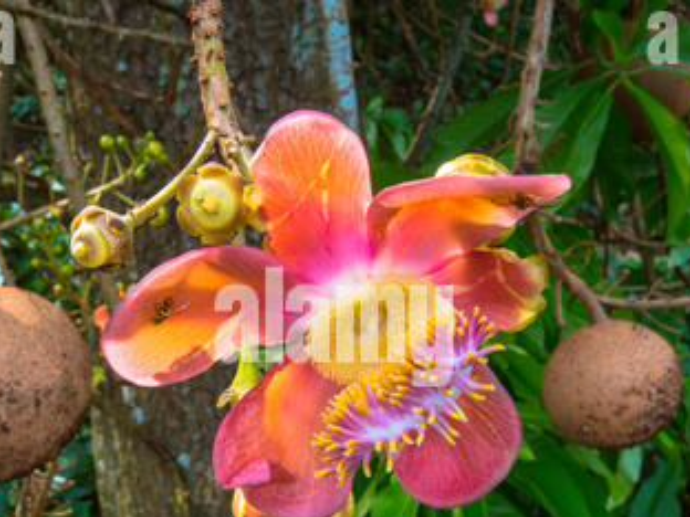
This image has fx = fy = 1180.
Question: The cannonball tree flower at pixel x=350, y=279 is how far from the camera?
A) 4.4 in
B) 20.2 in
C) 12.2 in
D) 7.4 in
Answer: C

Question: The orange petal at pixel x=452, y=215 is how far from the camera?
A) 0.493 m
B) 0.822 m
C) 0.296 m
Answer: C

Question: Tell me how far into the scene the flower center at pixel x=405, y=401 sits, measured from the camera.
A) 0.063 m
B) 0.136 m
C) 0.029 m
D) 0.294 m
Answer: D

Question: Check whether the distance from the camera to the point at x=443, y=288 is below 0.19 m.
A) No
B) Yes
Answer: A

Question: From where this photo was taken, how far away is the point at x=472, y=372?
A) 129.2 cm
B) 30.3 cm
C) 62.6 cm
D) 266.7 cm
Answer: B

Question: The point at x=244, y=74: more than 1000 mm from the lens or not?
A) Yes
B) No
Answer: B

